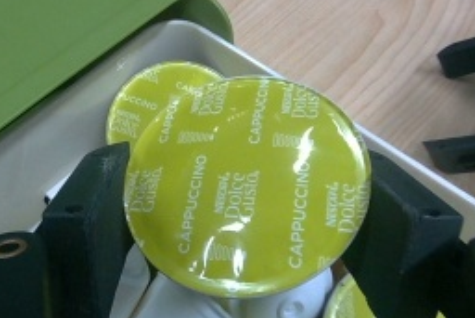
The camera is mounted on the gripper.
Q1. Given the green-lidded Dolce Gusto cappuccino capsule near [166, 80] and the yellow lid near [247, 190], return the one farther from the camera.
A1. The more distant is the green-lidded Dolce Gusto cappuccino capsule.

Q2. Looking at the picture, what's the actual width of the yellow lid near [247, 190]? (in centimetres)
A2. Roughly 5.2 cm.

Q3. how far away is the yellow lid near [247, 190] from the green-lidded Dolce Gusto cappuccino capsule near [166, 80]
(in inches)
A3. My estimate is 3.1 in.

